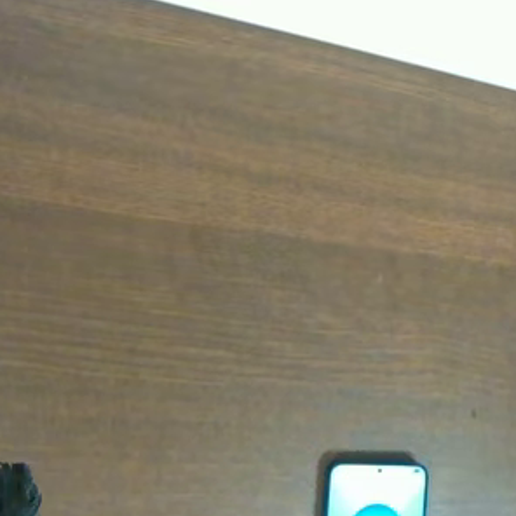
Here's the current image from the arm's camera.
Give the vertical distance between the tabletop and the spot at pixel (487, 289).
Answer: 0.0 centimeters
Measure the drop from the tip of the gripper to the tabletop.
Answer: 28.7 centimeters
